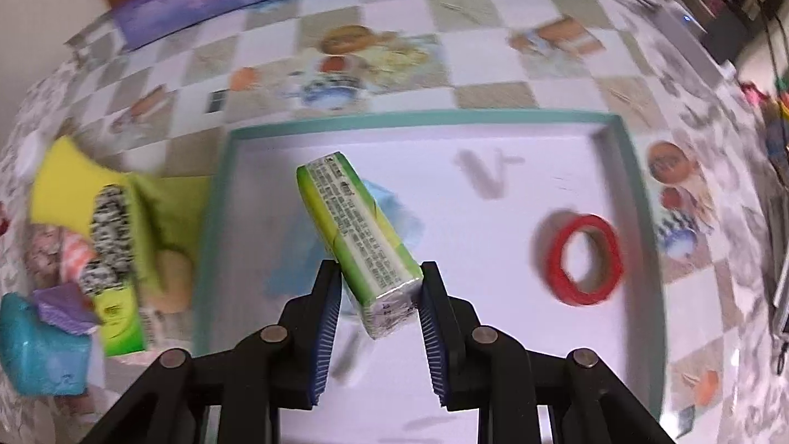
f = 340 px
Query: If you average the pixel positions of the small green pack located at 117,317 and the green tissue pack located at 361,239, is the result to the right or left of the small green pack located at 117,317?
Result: right
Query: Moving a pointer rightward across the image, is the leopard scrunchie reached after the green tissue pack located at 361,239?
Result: no
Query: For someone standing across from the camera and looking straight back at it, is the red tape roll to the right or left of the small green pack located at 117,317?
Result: left
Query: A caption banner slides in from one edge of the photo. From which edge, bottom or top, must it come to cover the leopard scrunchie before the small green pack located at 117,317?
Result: top
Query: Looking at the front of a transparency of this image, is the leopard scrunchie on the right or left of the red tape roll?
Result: left
